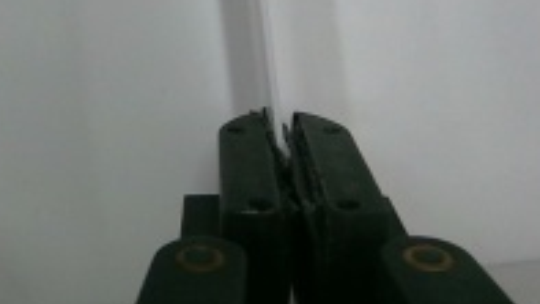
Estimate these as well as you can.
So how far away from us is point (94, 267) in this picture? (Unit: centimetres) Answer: Its depth is about 19 centimetres.
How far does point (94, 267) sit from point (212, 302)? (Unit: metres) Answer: Approximately 0.14 metres.
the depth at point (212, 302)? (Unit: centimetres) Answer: 7 centimetres, roughly.
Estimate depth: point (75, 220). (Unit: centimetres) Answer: The camera is 20 centimetres from point (75, 220).
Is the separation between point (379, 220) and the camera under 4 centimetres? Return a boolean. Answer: False
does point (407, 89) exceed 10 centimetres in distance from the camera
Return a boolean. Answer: True
